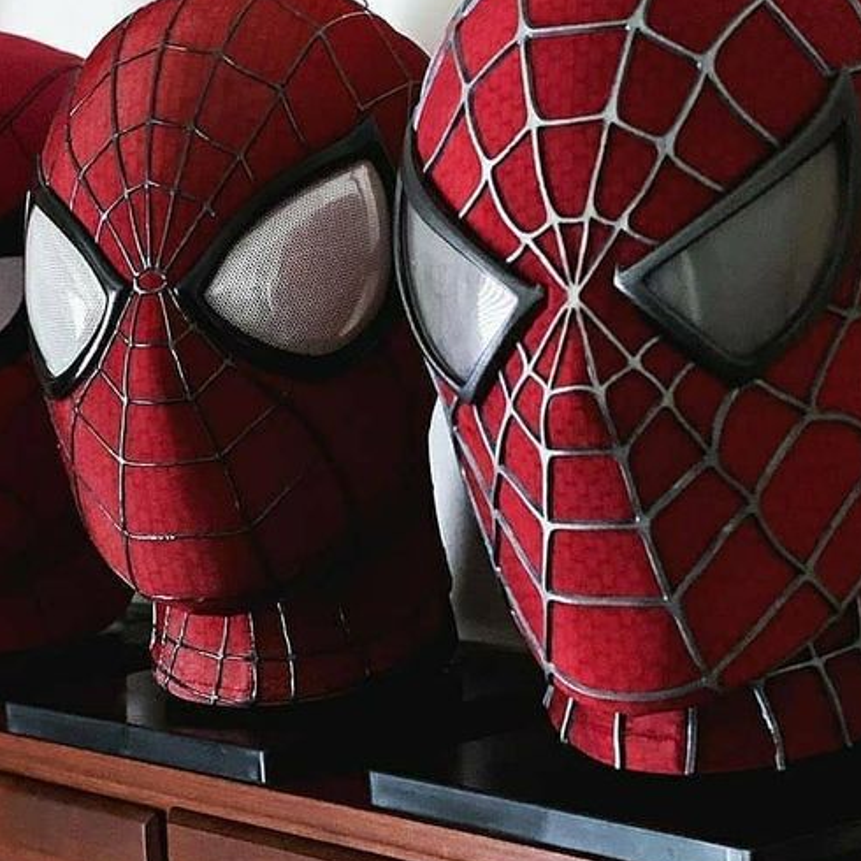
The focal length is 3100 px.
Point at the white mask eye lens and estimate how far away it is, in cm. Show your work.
Location: (758, 260)
Opposite edges: (693, 325), (840, 171)
Apparent size = sqrt((840 - 693)^2 + (325 - 171)^2) = 213 px
True size ≈ 7.3 cm
Depth = focal length * true size / apparent size = 3100 * 7.3 / 213 = 106.2 cm
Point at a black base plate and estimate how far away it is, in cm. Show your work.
Location: (274, 726)
Opposite edges: (11, 730), (524, 698)
Apparent size = sqrt((524 - 11)^2 + (730 - 698)^2) = 514 px
True size ≈ 21.1 cm
Depth = focal length * true size / apparent size = 3100 * 21.1 / 514 = 127.3 cm
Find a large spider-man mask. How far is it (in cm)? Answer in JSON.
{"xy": [241, 338], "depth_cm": 120.1}
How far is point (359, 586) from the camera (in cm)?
128.6
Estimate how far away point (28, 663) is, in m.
1.435
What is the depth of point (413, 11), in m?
1.454
